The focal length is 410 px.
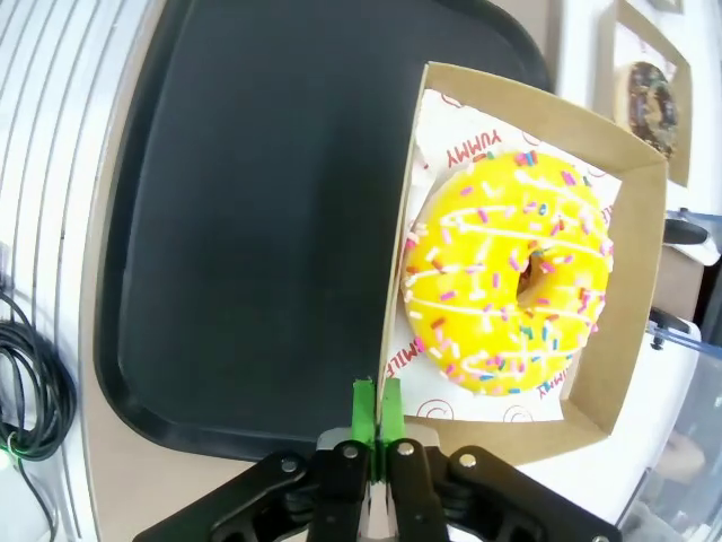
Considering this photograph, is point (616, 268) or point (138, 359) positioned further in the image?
point (138, 359)

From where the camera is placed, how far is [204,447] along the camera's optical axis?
239mm

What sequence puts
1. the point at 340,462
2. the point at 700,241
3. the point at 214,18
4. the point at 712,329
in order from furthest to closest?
1. the point at 712,329
2. the point at 700,241
3. the point at 214,18
4. the point at 340,462

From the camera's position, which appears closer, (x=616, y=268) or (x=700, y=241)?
(x=616, y=268)

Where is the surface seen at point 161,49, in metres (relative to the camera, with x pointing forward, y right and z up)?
(0.198, -0.121, 0.139)

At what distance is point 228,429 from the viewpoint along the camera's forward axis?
0.820 ft

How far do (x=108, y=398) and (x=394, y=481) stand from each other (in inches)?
8.41

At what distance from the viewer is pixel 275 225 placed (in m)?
0.238

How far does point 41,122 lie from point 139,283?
250 millimetres

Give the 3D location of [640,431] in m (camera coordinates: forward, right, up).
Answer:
(0.367, 0.319, -0.175)

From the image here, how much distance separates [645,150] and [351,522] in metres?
0.181

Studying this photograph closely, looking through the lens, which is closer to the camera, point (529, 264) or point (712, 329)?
point (529, 264)

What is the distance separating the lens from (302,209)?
0.240 m

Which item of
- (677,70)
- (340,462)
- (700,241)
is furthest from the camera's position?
(677,70)

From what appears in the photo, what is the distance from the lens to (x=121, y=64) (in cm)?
30.6

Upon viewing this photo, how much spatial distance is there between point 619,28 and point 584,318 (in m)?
0.317

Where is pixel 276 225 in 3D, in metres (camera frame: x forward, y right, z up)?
(0.238, -0.051, 0.032)

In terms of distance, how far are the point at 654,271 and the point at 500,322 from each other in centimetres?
9.7

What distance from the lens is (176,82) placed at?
209mm

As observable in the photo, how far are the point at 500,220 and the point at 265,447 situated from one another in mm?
214

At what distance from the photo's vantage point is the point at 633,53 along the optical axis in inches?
10.85

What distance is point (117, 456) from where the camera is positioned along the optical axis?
0.232 m

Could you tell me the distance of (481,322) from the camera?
126mm
